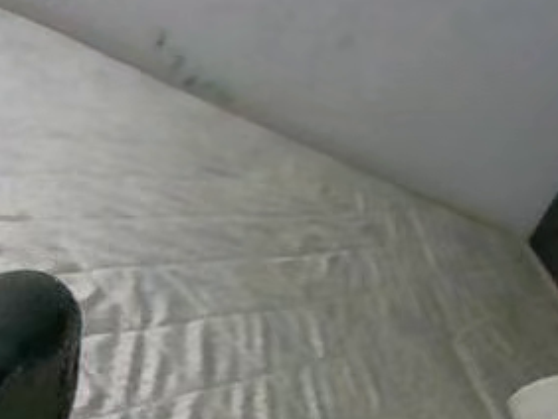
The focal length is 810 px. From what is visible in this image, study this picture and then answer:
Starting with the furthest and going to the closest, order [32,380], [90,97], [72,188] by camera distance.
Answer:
1. [90,97]
2. [72,188]
3. [32,380]

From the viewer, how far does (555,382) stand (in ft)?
3.07

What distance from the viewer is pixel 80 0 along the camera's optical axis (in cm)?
143.6

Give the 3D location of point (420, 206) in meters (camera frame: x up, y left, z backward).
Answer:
(0.004, -0.266, -1.514)

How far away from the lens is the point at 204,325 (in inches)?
32.96

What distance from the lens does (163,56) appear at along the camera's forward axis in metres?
1.48

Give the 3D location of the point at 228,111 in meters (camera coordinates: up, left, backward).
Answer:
(0.179, 0.092, -1.512)

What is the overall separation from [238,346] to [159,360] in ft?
0.35

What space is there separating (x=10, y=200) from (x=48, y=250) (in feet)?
0.29

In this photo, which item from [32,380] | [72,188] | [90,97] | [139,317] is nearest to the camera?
[32,380]

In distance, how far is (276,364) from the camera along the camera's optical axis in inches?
32.87

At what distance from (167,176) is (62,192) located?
202 millimetres

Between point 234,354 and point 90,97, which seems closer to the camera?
point 234,354

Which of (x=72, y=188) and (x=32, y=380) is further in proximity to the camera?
(x=72, y=188)

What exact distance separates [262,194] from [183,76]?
1.239 feet

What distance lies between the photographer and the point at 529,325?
125.9cm

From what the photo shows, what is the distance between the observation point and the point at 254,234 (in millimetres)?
1088

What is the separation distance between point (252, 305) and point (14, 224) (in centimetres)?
27.2

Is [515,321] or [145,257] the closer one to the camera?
[145,257]

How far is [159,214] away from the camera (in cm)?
100.7

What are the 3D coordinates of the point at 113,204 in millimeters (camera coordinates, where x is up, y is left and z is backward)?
(5, 198, -978)

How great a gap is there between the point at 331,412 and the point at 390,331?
243 mm

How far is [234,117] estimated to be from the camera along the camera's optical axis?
1463 millimetres
